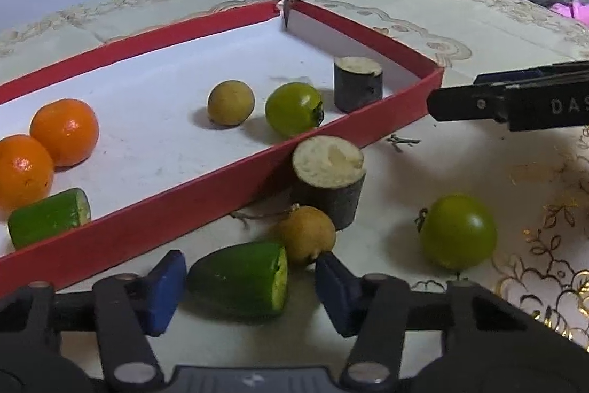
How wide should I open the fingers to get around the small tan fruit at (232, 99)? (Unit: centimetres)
3 cm

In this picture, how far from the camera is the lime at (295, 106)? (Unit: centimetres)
23 cm

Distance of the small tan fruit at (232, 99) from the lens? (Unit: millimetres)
246 mm

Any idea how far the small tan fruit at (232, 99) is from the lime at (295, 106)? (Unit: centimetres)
4 cm

